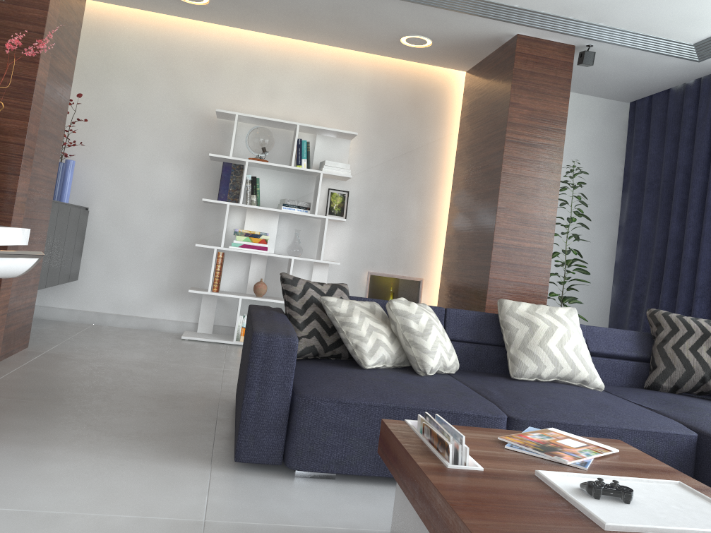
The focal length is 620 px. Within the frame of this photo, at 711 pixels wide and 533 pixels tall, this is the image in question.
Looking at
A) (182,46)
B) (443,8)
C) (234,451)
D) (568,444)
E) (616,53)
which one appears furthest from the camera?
(182,46)

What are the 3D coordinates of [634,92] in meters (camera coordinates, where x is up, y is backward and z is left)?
(1.52, -5.34, -2.44)

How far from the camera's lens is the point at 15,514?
1759mm

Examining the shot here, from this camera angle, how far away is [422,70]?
5.43 metres

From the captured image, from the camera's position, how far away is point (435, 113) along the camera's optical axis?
18.0 ft

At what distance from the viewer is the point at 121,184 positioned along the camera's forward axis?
16.5 ft

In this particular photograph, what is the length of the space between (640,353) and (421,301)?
223cm

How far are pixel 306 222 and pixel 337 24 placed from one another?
164 cm

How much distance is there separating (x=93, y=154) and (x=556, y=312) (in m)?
3.75

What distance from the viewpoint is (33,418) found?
257 cm

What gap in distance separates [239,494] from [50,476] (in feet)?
1.96

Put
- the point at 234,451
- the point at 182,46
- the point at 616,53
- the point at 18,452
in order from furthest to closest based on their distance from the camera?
the point at 182,46
the point at 616,53
the point at 234,451
the point at 18,452

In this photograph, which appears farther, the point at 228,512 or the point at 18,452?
the point at 18,452

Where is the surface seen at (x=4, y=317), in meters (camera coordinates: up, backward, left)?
(-0.18, -2.25, 1.25)

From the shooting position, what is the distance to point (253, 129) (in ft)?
16.2

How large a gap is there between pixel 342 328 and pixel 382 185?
274 cm

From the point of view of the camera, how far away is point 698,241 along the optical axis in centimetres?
473

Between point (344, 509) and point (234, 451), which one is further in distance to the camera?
point (234, 451)

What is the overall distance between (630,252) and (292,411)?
419cm

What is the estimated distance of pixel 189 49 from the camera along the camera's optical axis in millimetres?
5065

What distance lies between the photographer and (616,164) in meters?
5.68

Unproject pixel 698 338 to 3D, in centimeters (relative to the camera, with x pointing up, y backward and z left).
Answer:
(-38, -341, -185)

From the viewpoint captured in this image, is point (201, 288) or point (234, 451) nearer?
point (234, 451)
